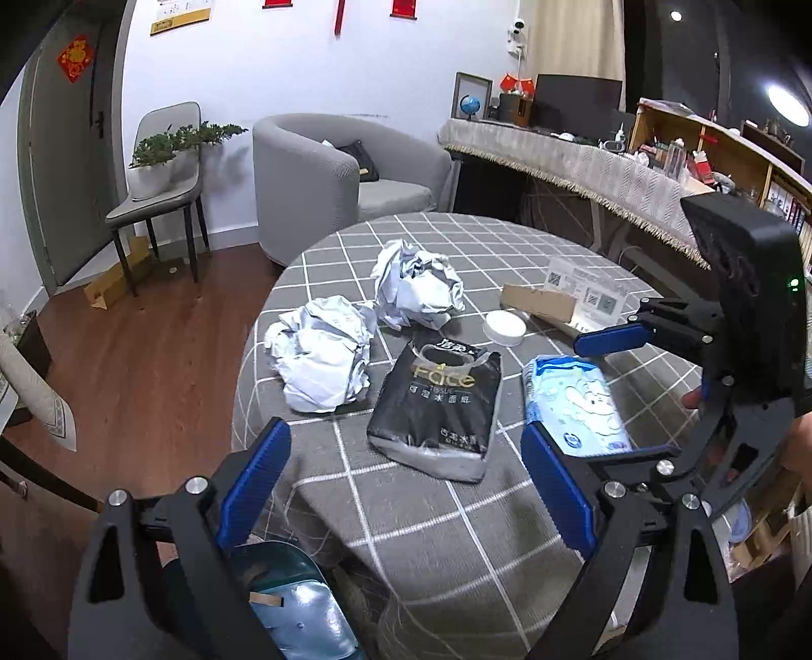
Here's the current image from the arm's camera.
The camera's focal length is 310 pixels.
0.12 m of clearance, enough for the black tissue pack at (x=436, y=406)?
Yes
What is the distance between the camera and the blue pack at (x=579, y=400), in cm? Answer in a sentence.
Relative to the camera, the blue pack at (x=579, y=400) sits at a depth of 15.0 cm.
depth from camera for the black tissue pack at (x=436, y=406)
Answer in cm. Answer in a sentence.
The depth of the black tissue pack at (x=436, y=406) is 13.9 cm.
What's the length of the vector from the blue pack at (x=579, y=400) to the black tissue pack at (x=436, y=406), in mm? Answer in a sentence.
The 3D distance between the blue pack at (x=579, y=400) and the black tissue pack at (x=436, y=406) comes to 83 mm.
